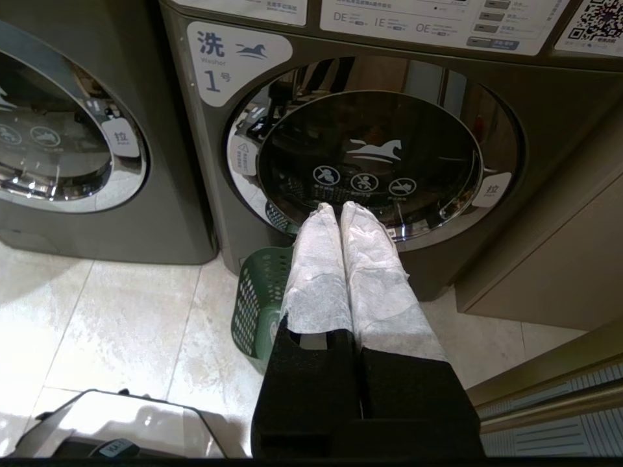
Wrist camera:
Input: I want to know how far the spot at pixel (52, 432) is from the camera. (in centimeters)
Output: about 82.5 cm
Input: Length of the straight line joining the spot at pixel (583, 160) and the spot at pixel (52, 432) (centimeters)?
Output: about 113.4 cm
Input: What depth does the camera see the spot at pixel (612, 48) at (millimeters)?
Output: about 530 mm
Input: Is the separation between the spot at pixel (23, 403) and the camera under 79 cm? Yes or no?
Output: no
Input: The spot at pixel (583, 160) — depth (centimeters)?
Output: about 74.9 cm
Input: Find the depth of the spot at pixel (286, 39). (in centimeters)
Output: about 55.7 cm
